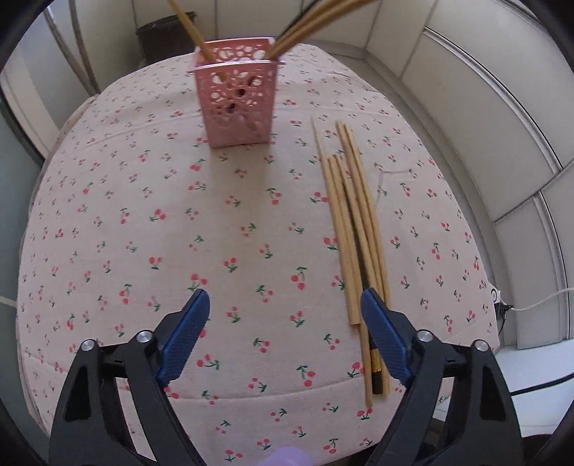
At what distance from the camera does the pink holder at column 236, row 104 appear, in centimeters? Looks like 17.0 cm.
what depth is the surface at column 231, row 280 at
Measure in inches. 6.6 in or so.
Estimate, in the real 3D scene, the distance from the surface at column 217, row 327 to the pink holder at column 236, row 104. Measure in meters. Estimated: 0.188 m.
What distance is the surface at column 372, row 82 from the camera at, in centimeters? I'd say 83.1 cm.
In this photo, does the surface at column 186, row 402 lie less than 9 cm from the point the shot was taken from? no
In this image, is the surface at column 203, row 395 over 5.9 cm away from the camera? yes
